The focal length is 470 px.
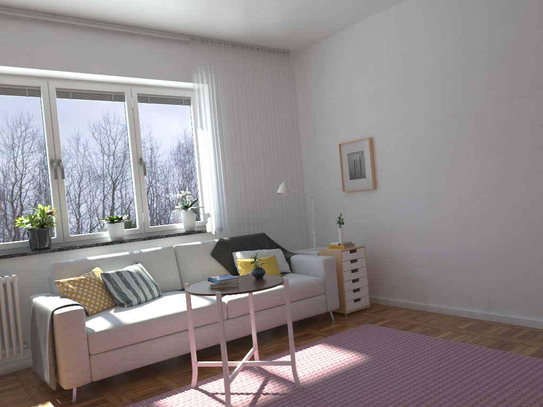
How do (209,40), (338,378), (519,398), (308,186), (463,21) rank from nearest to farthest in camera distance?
(519,398), (338,378), (463,21), (209,40), (308,186)

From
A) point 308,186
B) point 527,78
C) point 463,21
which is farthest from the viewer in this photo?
point 308,186

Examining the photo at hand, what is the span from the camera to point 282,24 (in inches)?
184

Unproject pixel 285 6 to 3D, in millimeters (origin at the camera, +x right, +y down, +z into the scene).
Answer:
(127, -1856, 4252)

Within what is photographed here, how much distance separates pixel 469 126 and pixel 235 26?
94.3 inches

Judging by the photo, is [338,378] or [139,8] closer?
[338,378]

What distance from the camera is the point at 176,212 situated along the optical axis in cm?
494

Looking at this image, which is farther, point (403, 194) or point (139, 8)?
point (403, 194)

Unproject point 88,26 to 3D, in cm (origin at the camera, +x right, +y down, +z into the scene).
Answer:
(-162, -164, 415)

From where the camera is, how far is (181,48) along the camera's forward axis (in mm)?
4756

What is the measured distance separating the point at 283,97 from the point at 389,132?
1.42 m

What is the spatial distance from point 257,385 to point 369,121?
2.93 metres

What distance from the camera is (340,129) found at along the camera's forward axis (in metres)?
5.13

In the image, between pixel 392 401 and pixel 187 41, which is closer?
pixel 392 401

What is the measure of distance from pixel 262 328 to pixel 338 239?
180 cm

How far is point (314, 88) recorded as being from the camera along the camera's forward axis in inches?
212

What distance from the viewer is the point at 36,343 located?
11.0 ft

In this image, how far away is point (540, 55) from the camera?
347 centimetres

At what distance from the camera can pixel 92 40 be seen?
4226 mm

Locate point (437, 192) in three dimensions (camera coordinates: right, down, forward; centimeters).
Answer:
(150, -18, 425)

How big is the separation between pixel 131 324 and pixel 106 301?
1.52 feet

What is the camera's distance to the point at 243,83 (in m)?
5.09

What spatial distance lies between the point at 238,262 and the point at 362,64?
7.78 ft
